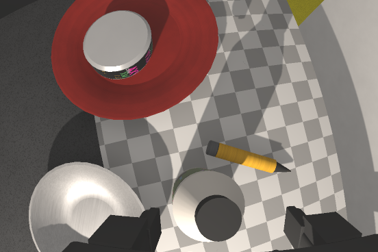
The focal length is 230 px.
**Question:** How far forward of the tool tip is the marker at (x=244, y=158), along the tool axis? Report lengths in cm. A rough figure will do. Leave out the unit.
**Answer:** 13

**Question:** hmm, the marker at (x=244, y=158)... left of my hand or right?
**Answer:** right

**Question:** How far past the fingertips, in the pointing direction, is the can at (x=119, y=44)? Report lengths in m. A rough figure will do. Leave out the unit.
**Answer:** 0.11

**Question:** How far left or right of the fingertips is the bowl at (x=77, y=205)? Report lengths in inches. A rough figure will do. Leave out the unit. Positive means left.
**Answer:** +7

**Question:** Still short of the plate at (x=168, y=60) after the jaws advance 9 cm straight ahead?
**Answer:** yes

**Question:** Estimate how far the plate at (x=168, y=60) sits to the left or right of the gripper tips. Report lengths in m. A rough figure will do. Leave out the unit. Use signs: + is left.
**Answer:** +0.06

